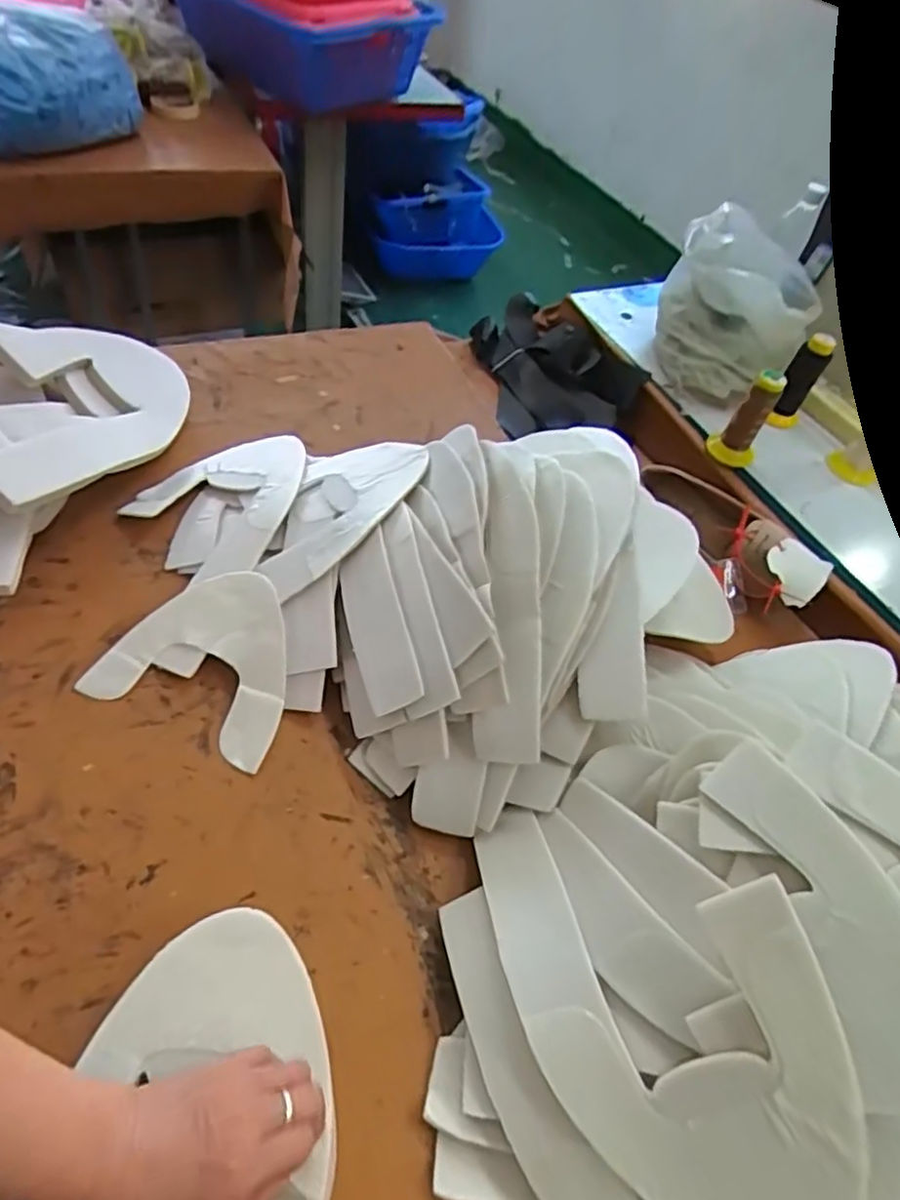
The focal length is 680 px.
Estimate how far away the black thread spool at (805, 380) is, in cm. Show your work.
Opposite edges: (827, 333), (772, 426)
True size ~ 14.4 cm
Apparent size = sqrt((827 - 772)**2 + (426 - 333)**2) = 108 px
Depth = focal length * true size / apparent size = 680 * 14.4 / 108 = 90.7 cm
